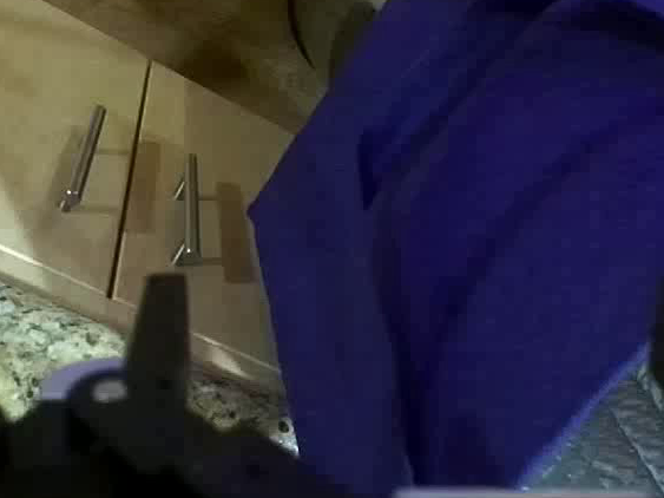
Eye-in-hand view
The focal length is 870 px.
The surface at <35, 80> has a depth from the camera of 0.810m.
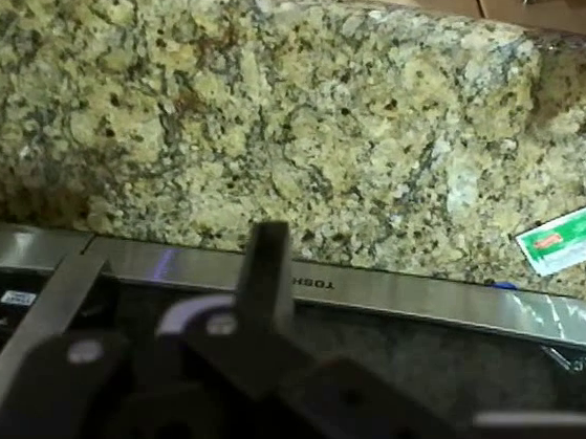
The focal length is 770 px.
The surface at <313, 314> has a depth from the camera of 0.529m.
